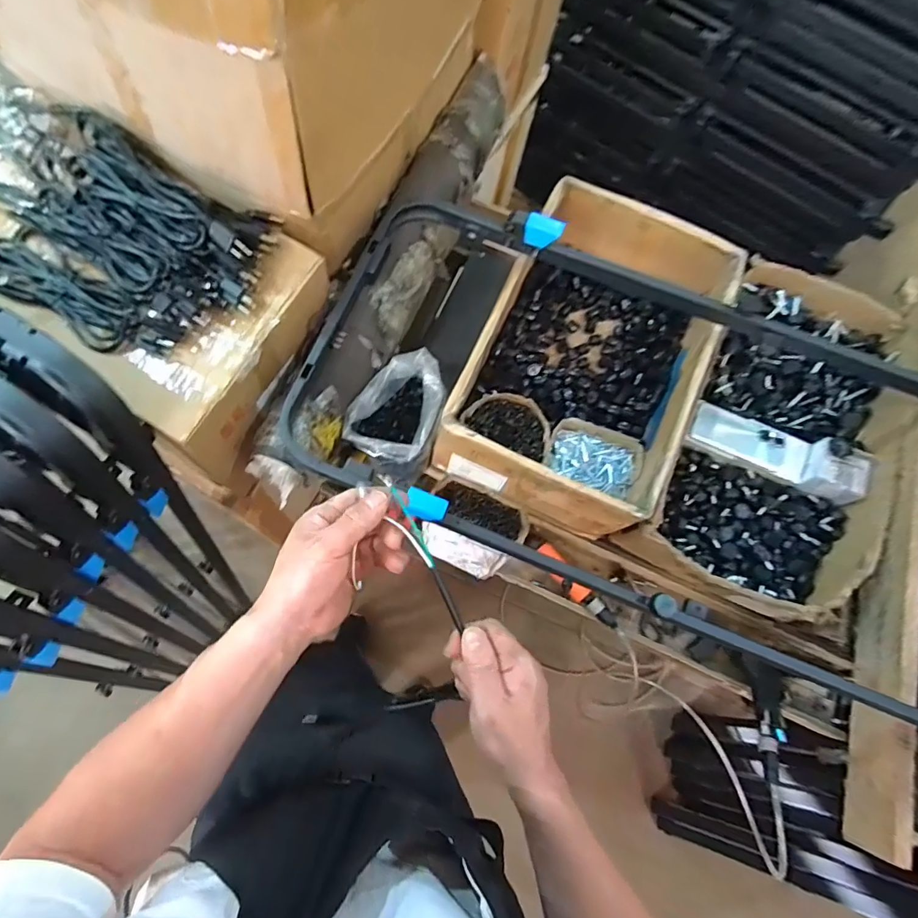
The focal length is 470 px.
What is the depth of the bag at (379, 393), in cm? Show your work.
Edge pixels: (434, 358), (357, 449)
Physical size ≈ 20.8 cm
Size in the image = √((434 − 357)² + (449 − 358)²) = 119 px
Distance = focal length × physical size / size in the image = 470 × 20.8 / 119 = 82.2 cm
